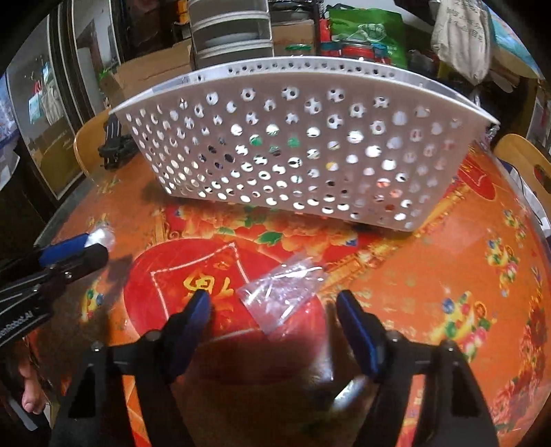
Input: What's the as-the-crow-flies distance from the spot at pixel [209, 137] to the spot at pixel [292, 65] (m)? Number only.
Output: 0.211
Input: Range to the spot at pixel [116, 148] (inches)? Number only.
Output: 11.6
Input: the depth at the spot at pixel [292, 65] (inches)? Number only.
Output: 9.0
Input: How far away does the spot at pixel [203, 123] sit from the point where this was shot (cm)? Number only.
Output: 12.2
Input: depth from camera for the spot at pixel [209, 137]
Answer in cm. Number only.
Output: 13.0
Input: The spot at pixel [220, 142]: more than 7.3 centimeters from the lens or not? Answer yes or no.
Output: yes
